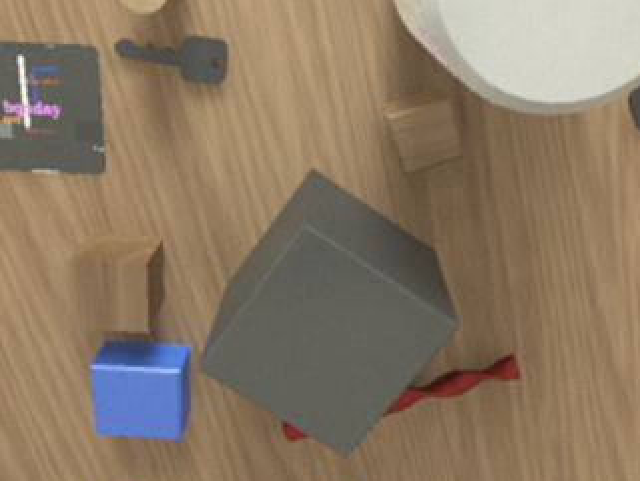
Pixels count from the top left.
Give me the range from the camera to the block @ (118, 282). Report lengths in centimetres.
29.2 cm
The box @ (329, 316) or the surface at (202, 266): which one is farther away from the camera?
The surface at (202, 266)
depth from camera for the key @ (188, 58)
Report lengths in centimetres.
28.6 cm
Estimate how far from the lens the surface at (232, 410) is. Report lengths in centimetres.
34.9 cm
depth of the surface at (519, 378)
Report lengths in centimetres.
32.8 cm
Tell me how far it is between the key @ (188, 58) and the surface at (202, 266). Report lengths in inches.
3.6 in
